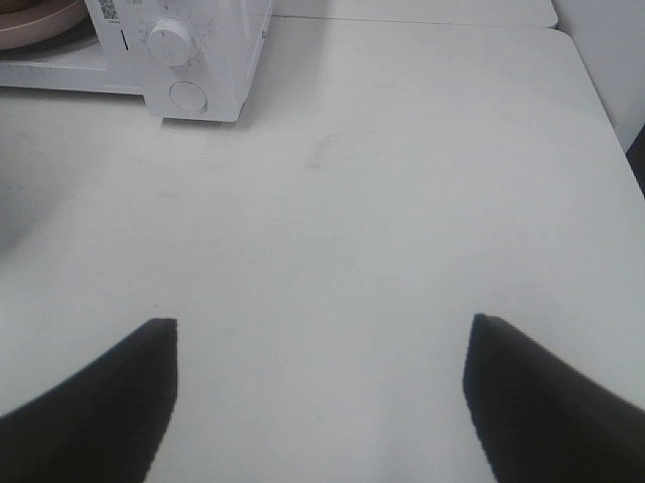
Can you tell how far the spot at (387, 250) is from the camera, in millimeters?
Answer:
435
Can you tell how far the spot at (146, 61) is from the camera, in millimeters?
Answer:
471
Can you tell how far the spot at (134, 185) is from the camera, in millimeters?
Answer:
485
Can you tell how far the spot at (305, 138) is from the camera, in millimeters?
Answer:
529
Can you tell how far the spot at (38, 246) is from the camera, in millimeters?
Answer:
439
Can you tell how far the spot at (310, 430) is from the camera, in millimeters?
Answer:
339
